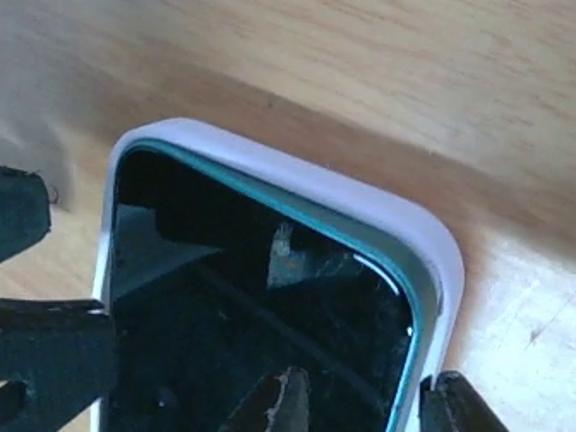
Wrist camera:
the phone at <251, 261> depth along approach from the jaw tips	3.5 cm
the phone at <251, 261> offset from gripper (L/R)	2.1 cm to the left
